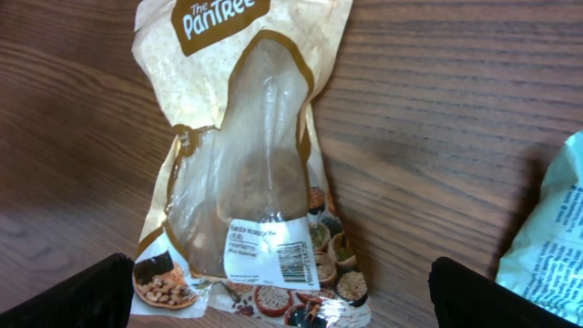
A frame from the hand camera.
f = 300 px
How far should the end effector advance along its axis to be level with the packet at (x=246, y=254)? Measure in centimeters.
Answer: 4.4
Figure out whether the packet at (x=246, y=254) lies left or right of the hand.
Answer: left
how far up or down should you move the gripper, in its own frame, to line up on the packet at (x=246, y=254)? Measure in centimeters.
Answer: down by 3.3
